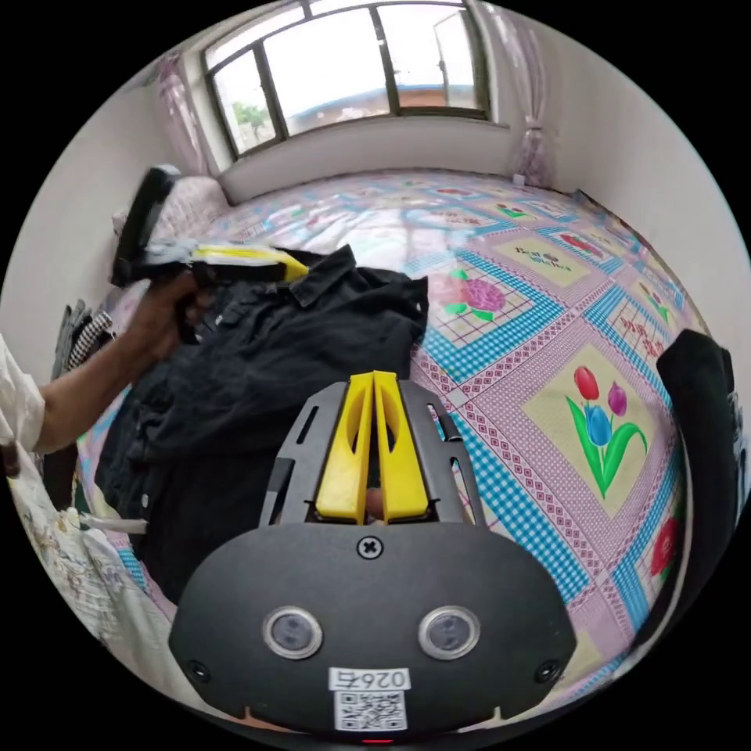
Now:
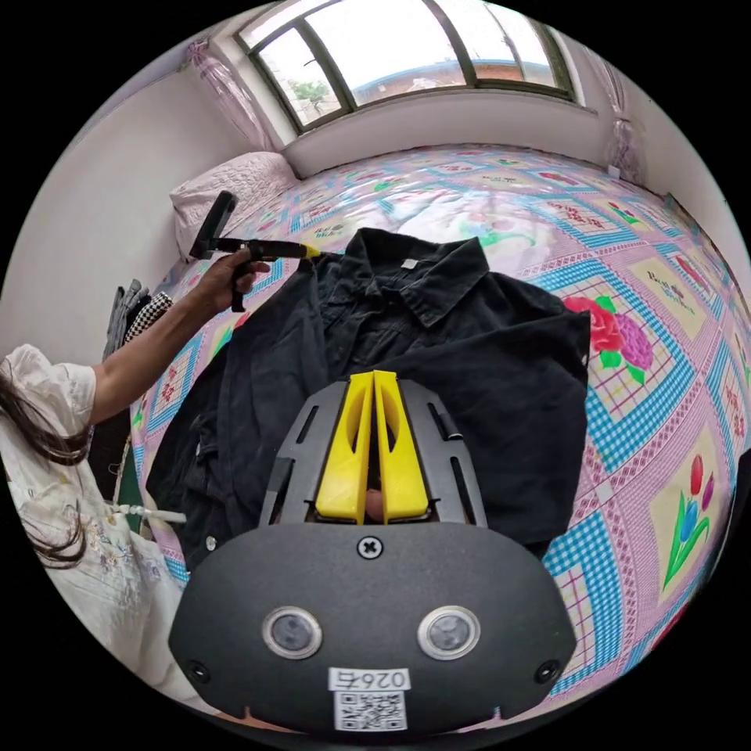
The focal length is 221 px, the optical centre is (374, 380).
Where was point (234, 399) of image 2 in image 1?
[169, 378]
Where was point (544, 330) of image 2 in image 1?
[388, 293]
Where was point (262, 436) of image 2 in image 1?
[190, 395]
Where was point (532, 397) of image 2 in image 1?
[376, 334]
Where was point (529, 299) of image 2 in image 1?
[385, 279]
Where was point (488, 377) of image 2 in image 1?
[345, 328]
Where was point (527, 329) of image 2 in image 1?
[375, 295]
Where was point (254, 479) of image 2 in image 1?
[182, 427]
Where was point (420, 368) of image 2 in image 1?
[299, 329]
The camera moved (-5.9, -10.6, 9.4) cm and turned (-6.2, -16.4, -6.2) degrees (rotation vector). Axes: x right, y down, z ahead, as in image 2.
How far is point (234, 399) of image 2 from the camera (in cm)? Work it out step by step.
Match in image 1: (169, 378)
Lens distortion: too large to triangulate
Depth by eye ≈ 29.7 cm
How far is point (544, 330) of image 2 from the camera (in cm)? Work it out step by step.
Match in image 1: (388, 293)
Lens distortion: too large to triangulate
Depth by eye ≈ 19.6 cm
